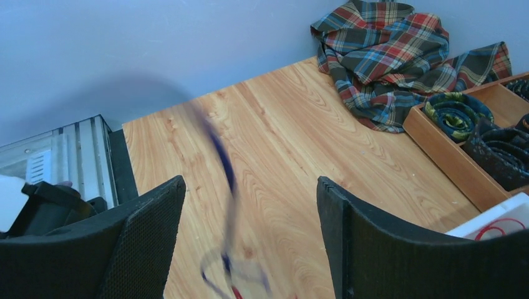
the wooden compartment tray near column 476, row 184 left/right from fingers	Right: 29.8 centimetres.
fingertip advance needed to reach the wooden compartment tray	11.6 centimetres.
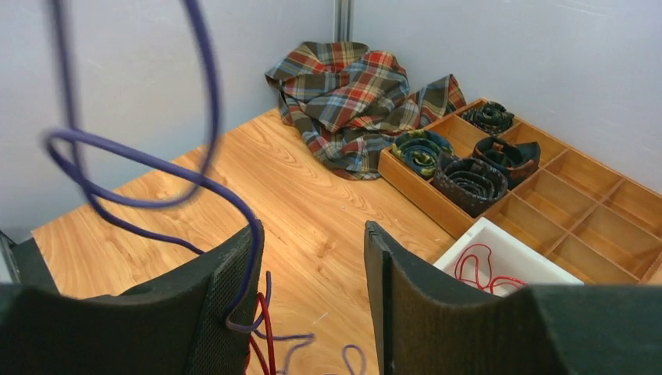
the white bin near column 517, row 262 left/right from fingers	Right: 22.4 centimetres.
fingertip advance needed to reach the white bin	10.1 centimetres.
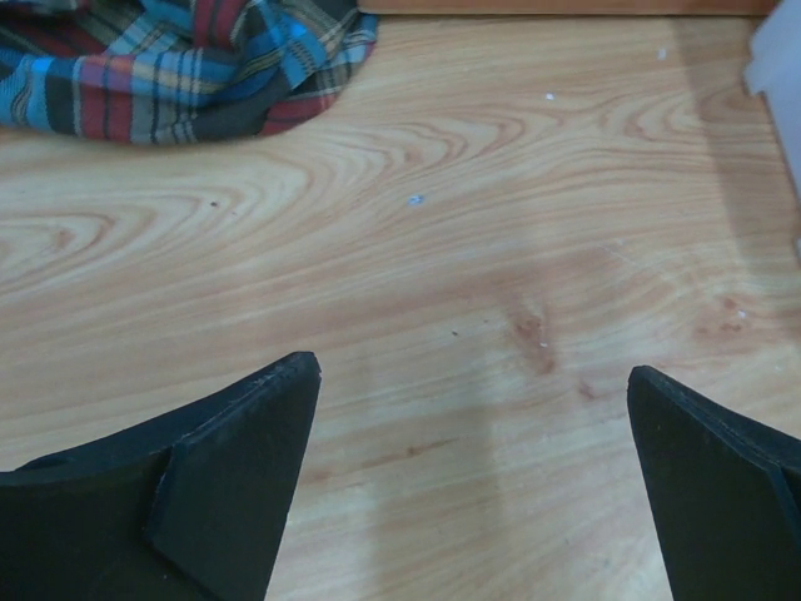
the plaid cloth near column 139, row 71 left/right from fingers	Left: 13.3 centimetres.
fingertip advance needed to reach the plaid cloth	12.0 centimetres.
